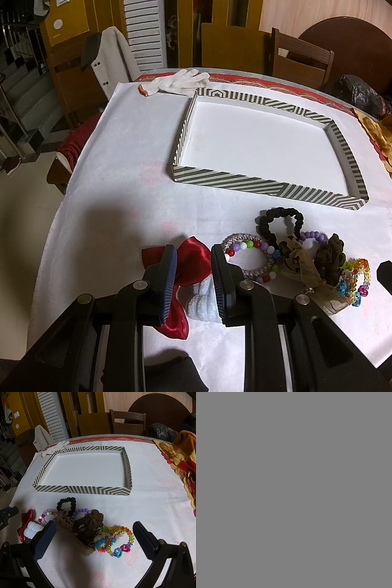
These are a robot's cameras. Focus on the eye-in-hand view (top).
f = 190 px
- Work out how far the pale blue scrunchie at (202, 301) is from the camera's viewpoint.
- approx. 152 mm
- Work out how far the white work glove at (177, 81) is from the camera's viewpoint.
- approx. 421 mm
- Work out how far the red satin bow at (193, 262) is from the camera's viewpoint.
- approx. 177 mm
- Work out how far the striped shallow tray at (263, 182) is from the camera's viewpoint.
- approx. 229 mm
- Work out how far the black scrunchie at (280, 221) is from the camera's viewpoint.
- approx. 234 mm
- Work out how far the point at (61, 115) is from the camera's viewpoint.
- approx. 1672 mm
